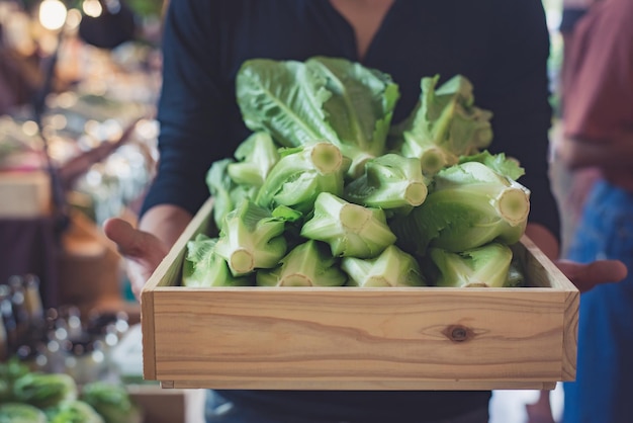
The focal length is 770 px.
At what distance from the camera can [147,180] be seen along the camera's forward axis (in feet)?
13.3

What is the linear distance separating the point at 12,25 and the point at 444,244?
6837 millimetres

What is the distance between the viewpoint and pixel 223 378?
94 centimetres

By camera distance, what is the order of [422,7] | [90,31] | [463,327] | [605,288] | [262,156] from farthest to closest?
1. [90,31]
2. [605,288]
3. [422,7]
4. [262,156]
5. [463,327]

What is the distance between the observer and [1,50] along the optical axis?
5652mm

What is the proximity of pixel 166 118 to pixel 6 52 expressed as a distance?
13.6 feet

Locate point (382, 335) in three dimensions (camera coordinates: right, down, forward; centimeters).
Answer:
(8, 15, 92)

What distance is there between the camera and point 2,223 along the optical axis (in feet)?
9.91

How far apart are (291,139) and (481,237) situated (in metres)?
0.43

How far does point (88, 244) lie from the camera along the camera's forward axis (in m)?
3.43

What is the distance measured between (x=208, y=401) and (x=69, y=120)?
3.24 metres

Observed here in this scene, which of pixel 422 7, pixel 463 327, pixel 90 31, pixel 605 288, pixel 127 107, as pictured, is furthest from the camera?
pixel 127 107

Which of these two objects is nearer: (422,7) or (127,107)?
(422,7)

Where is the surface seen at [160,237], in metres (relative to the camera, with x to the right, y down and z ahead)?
(-0.28, 0.05, 1.38)

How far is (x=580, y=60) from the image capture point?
254cm

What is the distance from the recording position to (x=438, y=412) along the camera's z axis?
1.35m

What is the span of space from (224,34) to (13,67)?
502cm

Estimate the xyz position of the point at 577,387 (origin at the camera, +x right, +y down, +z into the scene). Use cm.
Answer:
(82, 55, 242)

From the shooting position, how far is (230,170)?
50.1 inches

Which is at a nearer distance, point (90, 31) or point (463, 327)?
point (463, 327)

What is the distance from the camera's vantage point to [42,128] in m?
2.73

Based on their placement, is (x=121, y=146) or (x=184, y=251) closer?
(x=184, y=251)
